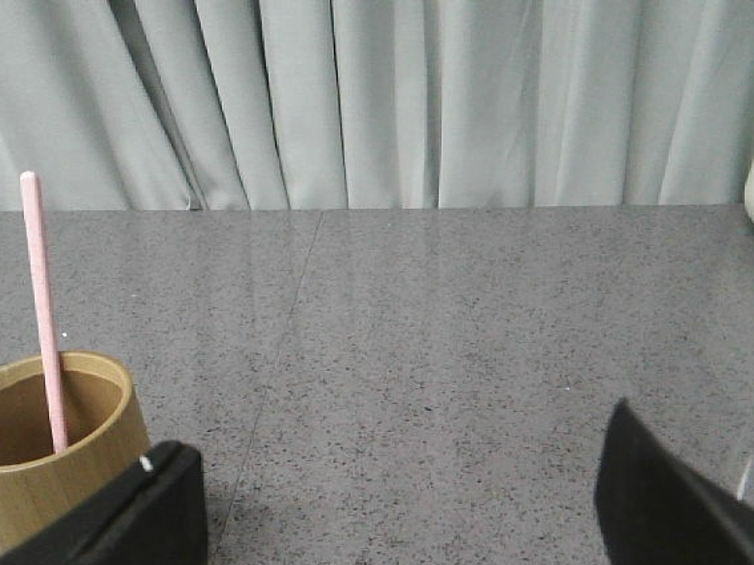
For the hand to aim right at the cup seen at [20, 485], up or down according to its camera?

down

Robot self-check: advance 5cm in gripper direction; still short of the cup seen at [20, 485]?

yes

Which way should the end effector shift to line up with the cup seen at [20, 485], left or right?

left

